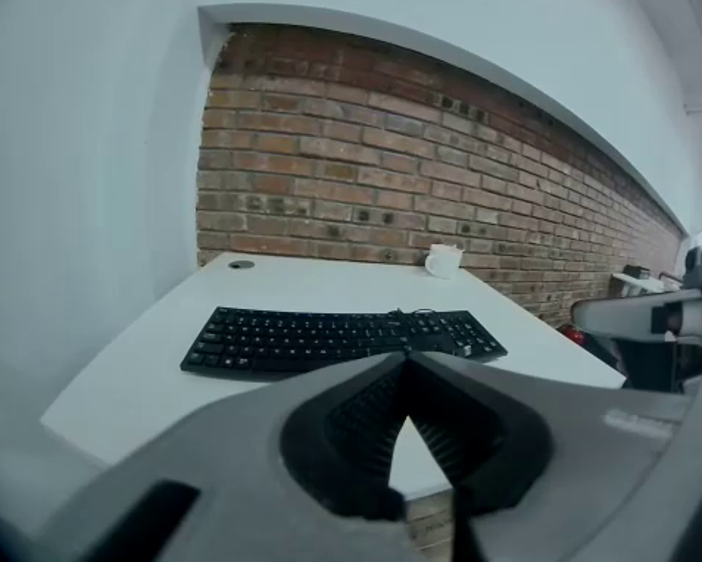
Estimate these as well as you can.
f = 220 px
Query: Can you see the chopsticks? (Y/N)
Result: N
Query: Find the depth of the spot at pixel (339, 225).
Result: ~64.4 centimeters
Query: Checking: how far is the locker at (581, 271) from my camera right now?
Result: I can't find the locker in this picture.
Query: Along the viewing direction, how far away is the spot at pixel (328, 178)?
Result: ~58.9 centimeters
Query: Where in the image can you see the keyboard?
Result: (336, 336)
